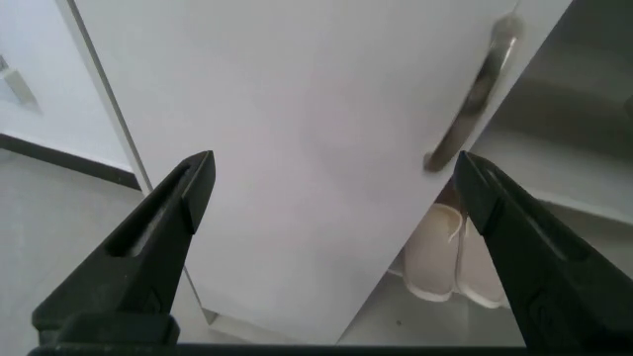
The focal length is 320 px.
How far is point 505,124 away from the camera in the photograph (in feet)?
1.26

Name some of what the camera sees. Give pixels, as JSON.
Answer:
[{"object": "shut door", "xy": [296, 148]}]

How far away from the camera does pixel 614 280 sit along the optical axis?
2.72 inches

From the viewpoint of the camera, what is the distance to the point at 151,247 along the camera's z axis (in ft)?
0.26

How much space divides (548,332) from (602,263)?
2.0 centimetres

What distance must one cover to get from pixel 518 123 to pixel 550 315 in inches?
14.23

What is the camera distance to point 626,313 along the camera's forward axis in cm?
6.2

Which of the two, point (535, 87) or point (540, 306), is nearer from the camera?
point (540, 306)

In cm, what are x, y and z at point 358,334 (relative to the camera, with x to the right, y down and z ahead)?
(7.5, 27.1, 55.2)

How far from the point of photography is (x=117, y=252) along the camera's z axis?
0.08m

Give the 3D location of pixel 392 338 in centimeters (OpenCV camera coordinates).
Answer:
(13.3, 27.9, 55.3)

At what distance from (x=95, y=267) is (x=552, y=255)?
0.10 m

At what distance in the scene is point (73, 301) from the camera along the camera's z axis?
64 millimetres

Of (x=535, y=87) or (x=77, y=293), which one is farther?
(x=535, y=87)

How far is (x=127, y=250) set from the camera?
0.262ft

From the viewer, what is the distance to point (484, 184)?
104mm
